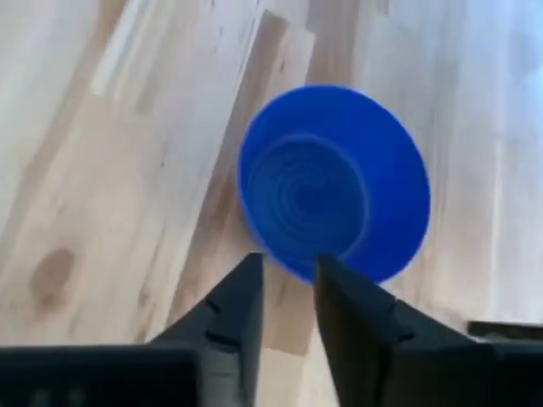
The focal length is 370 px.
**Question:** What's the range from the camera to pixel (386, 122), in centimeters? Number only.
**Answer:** 22.6

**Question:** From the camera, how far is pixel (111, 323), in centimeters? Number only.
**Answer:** 19.0

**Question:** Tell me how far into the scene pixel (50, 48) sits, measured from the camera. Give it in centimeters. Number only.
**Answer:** 21.2

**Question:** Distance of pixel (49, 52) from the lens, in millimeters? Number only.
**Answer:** 211

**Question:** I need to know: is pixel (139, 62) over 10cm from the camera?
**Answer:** Yes.

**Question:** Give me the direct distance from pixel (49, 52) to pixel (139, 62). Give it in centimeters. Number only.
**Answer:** 5.1

